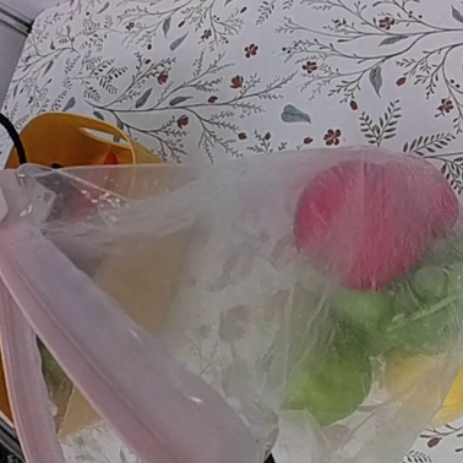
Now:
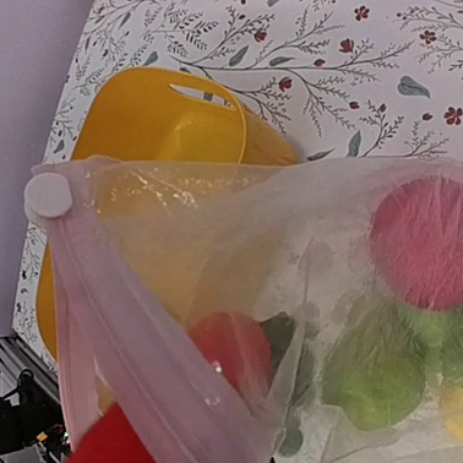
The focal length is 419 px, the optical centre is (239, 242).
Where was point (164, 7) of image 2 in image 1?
[82, 55]
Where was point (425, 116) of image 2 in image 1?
[306, 140]
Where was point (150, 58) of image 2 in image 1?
[68, 103]
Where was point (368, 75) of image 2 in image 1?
[254, 107]
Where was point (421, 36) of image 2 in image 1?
[304, 66]
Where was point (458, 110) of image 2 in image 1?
[337, 131]
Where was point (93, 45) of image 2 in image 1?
[20, 93]
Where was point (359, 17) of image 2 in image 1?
[248, 55]
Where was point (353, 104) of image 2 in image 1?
[241, 135]
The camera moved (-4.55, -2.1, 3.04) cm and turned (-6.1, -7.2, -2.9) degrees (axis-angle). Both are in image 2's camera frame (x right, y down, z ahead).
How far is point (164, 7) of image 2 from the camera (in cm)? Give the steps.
Same point in image 1: (82, 55)
Lens distortion: too large to triangulate
Depth by eye: about 51.4 cm
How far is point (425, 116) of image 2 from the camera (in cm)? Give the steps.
Same point in image 1: (306, 140)
Lens distortion: too large to triangulate
Depth by eye: about 32.3 cm
